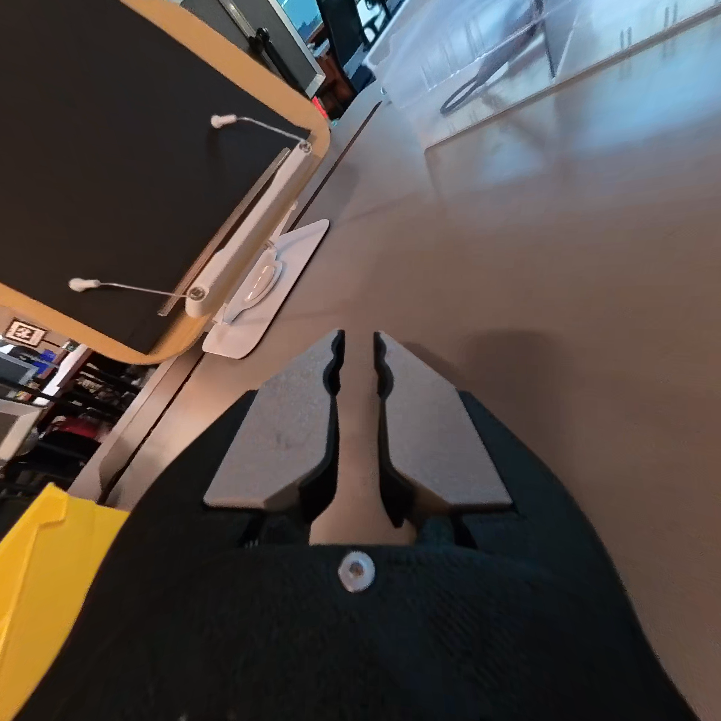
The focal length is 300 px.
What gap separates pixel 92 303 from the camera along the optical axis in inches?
9.70

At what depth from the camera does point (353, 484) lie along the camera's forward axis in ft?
0.587

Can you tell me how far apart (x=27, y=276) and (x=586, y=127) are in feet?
1.417

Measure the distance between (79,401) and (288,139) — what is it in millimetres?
2530

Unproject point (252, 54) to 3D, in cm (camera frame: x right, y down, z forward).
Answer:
(-25.3, -71.8, 70.9)

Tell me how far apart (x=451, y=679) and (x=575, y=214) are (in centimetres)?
22.7

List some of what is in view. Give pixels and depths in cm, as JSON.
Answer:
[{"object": "long white bar", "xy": [249, 230], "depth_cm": 27.6}, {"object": "yellow bin", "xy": [47, 577], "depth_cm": 13.3}, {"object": "black board", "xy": [117, 175], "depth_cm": 26.8}, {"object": "bench", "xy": [507, 292], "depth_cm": 18.3}, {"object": "white base plate", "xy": [273, 296], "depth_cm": 39.0}]

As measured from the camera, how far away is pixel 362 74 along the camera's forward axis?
7.487ft

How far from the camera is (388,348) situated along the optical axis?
11.7 centimetres

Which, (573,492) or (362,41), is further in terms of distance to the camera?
(362,41)

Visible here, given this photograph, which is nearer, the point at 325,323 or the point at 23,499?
the point at 325,323

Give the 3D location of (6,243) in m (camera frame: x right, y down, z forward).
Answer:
(-0.276, -0.091, 0.236)

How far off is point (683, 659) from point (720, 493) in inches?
1.94

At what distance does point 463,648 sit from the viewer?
0.042 m

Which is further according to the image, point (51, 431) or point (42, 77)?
point (51, 431)

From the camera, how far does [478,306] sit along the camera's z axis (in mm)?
192

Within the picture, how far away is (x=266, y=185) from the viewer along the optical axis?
30.6 cm

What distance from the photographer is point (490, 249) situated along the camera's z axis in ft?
0.691
